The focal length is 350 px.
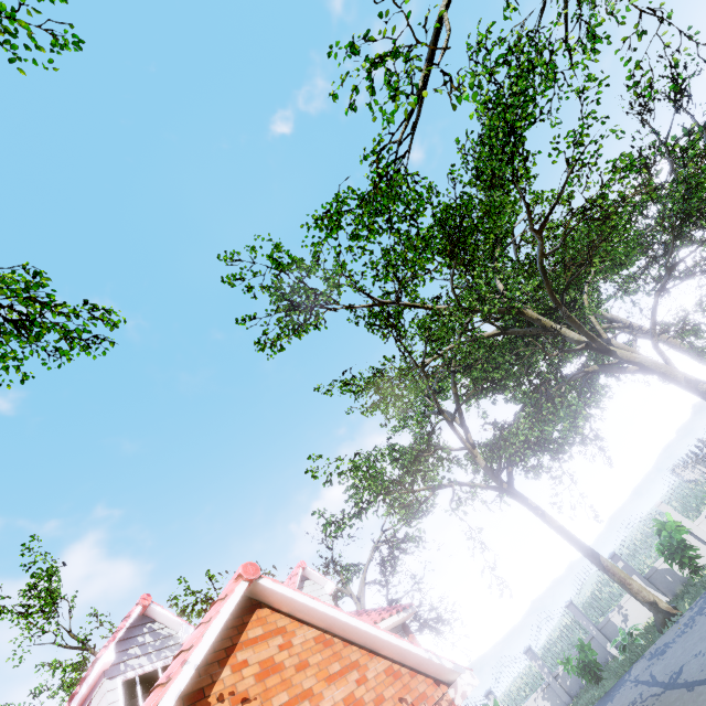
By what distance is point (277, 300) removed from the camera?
14.7m

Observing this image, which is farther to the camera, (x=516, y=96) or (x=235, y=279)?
(x=235, y=279)

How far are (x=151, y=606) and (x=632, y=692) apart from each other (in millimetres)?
15817

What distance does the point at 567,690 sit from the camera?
1677 centimetres

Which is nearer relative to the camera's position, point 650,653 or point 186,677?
point 186,677

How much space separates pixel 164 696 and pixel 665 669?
50.7 feet

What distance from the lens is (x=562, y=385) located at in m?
17.0

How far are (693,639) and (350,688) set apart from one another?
13.0 metres

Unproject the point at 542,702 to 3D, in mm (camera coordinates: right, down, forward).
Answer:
(9220, 17015, 17203)

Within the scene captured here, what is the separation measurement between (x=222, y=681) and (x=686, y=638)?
15.5 metres

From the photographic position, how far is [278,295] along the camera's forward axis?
559 inches

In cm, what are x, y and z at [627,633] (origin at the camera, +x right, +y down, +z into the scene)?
(1132, 1159, 1458)

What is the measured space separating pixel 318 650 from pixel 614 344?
66.4ft

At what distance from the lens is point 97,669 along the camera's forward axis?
323 inches

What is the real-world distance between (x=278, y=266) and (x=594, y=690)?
74.5 ft

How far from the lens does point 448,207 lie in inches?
604

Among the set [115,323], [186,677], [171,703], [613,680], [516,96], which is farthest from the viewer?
[613,680]

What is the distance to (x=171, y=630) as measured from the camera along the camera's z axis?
980 cm

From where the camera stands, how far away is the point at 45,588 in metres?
17.5

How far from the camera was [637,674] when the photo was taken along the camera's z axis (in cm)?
1280

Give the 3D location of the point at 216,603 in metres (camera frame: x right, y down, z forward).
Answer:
(-1.81, 3.34, 4.70)

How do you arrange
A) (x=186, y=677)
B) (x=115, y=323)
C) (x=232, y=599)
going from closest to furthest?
(x=186, y=677), (x=232, y=599), (x=115, y=323)

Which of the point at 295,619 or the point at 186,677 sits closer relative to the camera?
the point at 186,677
